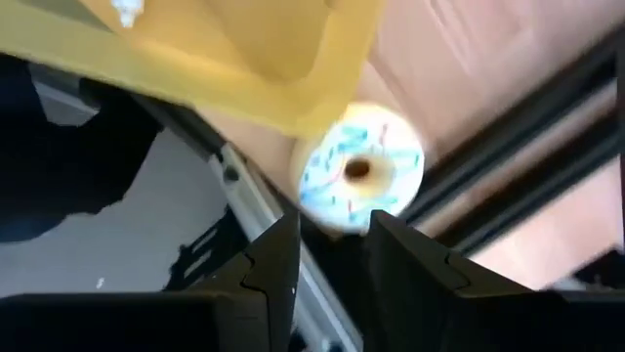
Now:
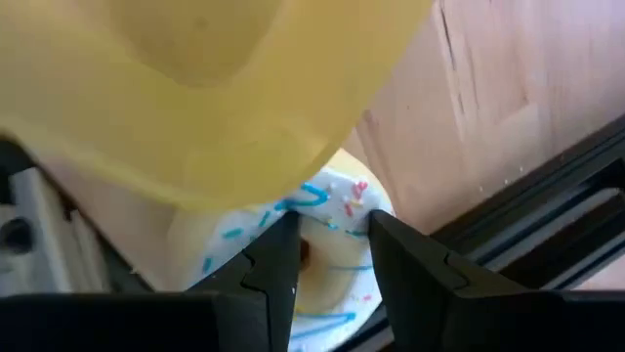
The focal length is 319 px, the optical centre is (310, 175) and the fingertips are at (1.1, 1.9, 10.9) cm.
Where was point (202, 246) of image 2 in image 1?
[304, 167]
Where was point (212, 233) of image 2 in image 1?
[309, 157]
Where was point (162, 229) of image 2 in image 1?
[289, 154]
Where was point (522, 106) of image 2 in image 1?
[518, 31]
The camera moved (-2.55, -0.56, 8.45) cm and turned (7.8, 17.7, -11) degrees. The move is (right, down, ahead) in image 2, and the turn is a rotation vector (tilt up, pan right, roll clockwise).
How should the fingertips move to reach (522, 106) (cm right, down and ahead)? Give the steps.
Match in image 1: (518, 31)
Lens distortion: small
Without the rotation = (518, 31) rotated by (-7.8, -17.7, 11) degrees = (408, 122)
Parallax in x = 408 - 522 = -114 px
Pixels from centre = 408 - 310 = 98 px
Depth = (focal length * move right - pixels from centre * move ahead) / parallax = (319 * (-2.55) - 98 * 8.45) / (-114) = (-813.45 - 828.1) / (-114) = -1641.55 / (-114) = 14.4 cm
Right of the camera ~ 9.7 cm
Down from the camera ~ -3.2 cm
Offset = (right, down, depth) - fingertips = (9.7, -3.2, 14.4) - (1.1, 1.9, 10.9) = (8.6, -5.1, 3.5) cm
Between the fingers? no
